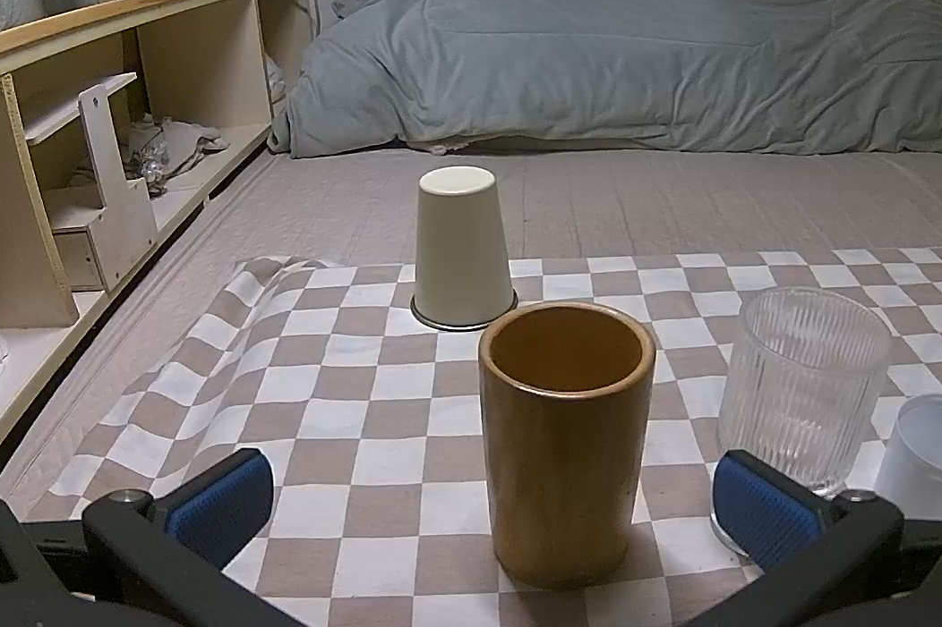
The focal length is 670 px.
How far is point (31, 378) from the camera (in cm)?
48.3
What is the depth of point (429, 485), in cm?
36.2
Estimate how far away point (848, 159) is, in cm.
106.1
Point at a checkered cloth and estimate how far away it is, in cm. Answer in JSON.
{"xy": [312, 363], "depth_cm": 46.0}
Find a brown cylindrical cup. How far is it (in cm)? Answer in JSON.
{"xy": [566, 375], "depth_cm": 30.3}
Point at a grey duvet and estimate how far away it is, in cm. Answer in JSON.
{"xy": [551, 40], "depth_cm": 107.9}
